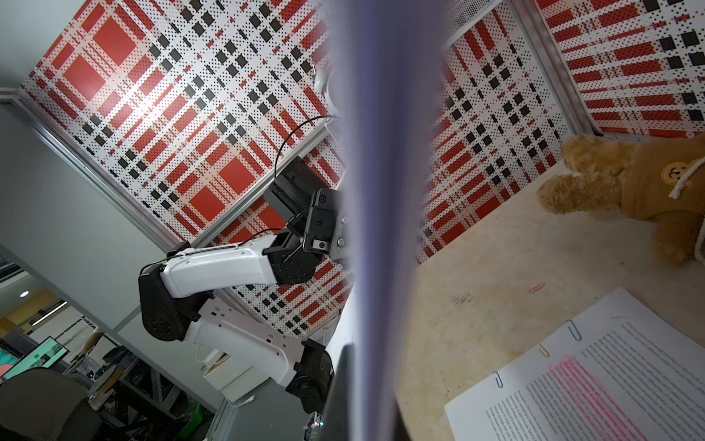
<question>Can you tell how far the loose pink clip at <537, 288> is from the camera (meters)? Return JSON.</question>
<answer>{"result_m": 0.480}</answer>
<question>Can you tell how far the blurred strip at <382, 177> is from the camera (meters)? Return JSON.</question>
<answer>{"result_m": 0.058}</answer>
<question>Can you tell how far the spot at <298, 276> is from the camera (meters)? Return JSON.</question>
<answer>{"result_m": 0.407}</answer>
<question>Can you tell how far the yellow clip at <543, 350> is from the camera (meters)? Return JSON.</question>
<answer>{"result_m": 0.405}</answer>
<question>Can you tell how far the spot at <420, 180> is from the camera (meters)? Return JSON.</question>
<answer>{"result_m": 0.063}</answer>
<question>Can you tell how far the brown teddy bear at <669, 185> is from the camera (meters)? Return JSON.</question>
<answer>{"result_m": 0.366}</answer>
